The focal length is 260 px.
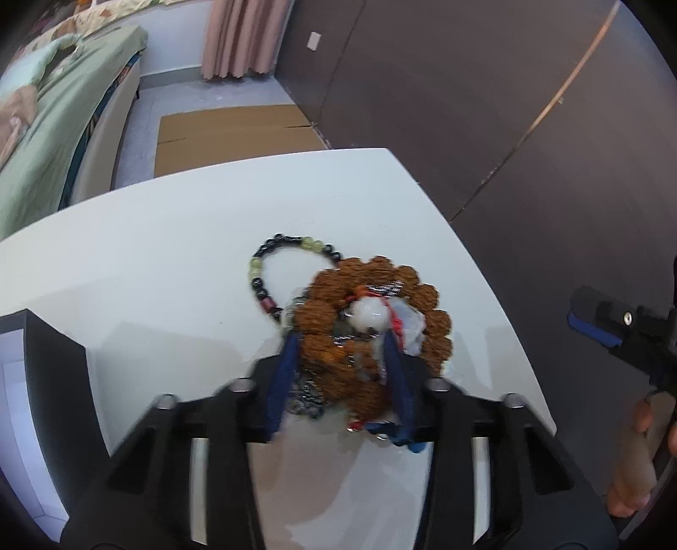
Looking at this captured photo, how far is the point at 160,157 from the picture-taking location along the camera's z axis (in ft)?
2.353

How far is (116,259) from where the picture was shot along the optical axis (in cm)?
12.5

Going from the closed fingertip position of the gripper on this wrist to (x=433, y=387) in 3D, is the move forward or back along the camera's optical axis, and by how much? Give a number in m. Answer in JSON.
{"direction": "back", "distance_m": 0.054}

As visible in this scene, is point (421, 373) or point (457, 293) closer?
point (421, 373)

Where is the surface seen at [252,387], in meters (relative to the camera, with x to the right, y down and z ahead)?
(-0.028, 0.038, 0.076)

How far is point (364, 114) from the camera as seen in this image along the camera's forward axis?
77.1 cm

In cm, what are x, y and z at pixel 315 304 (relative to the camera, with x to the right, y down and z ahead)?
(-1.2, 1.7, 13.0)

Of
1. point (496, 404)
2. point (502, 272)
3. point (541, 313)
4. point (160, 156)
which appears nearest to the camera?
point (496, 404)

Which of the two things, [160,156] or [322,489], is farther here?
[160,156]

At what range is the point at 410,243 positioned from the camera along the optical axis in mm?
211

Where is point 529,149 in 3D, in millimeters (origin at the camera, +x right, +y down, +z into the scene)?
(394, -250, 385)

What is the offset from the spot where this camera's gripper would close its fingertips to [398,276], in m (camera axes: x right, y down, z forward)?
(0.036, -0.032, 0.022)

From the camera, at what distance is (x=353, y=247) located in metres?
0.191

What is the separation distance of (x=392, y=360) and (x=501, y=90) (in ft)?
2.012

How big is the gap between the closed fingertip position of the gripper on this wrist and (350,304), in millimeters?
19

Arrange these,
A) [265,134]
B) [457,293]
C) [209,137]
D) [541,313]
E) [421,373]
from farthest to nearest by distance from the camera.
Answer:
[265,134] → [209,137] → [541,313] → [457,293] → [421,373]

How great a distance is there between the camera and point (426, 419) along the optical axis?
6.6 centimetres

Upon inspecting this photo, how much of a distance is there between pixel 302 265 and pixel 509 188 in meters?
0.520

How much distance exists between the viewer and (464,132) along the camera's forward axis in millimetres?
504

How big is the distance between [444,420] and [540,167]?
55.6 centimetres

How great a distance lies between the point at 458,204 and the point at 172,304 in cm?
63.4

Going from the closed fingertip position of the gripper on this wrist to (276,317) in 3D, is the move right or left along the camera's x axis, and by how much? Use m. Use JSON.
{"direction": "left", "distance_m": 0.036}

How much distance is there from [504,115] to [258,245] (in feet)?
1.882

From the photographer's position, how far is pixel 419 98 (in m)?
0.571

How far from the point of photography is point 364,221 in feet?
0.680

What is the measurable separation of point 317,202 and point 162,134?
1042mm

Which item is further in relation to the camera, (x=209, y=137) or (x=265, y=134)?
(x=265, y=134)
